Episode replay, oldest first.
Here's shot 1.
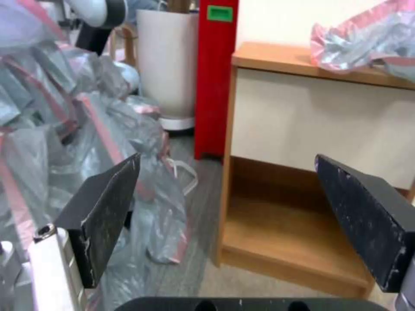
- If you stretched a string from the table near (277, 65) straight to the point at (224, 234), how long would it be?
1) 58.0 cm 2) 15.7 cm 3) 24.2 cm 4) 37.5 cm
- 4
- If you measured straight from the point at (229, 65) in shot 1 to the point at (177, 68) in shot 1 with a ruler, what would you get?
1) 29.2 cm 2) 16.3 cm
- 1
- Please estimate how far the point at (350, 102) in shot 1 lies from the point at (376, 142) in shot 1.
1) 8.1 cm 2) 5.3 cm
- 1
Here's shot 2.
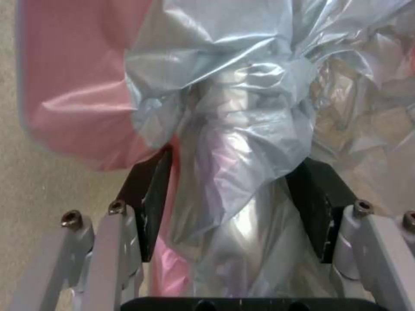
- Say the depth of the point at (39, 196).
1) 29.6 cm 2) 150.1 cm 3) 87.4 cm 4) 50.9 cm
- 1
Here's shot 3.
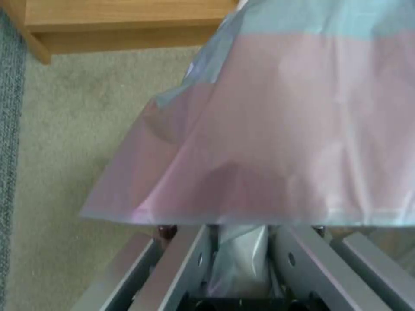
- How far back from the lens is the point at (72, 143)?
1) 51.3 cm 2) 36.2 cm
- 2
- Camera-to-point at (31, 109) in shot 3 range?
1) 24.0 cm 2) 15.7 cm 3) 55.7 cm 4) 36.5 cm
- 4
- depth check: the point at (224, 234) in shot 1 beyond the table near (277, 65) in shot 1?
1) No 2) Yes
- 2
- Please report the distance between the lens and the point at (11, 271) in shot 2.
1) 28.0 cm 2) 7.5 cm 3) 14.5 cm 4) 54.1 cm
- 1
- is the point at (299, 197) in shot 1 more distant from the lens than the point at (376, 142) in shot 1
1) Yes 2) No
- 1
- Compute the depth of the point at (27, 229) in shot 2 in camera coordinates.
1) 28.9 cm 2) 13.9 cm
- 1
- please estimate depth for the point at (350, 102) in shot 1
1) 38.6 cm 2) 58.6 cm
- 1
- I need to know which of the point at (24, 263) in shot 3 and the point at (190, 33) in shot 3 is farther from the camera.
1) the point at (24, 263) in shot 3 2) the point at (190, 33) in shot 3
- 2
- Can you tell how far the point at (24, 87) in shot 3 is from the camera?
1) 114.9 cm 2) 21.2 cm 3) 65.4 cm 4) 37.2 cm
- 4
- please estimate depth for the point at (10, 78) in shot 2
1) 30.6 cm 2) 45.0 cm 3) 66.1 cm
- 1
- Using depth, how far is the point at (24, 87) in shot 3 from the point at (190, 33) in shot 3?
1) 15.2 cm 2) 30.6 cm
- 2
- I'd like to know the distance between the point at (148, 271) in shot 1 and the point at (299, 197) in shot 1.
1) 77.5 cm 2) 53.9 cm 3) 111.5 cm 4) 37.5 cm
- 2
